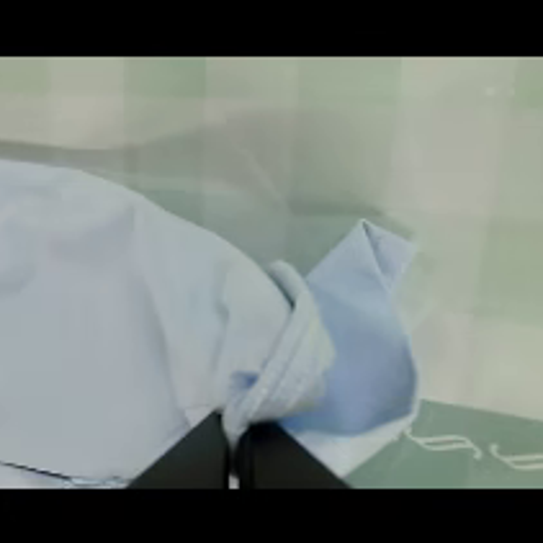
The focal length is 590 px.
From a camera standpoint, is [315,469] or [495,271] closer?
[315,469]

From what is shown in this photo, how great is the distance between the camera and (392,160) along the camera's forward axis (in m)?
0.243

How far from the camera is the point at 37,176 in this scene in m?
0.281

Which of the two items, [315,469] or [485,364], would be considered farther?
[485,364]

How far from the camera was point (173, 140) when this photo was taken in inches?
10.48

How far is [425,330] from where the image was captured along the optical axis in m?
0.255

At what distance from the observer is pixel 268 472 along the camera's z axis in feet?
0.456

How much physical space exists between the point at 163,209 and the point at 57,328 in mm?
82

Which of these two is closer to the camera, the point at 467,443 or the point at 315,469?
the point at 315,469

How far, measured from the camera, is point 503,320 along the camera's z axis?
9.64 inches

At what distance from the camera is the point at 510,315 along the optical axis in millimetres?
244

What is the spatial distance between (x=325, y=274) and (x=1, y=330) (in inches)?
6.74

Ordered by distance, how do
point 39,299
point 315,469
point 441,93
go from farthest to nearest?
1. point 39,299
2. point 441,93
3. point 315,469

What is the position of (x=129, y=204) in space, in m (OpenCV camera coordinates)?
(-0.065, -0.031, 0.271)

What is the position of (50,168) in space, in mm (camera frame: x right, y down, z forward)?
(-107, -50, 282)

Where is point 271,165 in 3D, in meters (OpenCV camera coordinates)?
(0.000, -0.045, 0.257)

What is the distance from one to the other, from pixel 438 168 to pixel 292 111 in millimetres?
63

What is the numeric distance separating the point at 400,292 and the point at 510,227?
0.049m

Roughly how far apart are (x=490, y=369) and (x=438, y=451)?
45 mm

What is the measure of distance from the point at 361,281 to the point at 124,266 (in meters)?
0.110

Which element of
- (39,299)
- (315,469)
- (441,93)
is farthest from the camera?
(39,299)

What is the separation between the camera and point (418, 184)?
0.242 metres

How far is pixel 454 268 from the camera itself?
24.6 cm
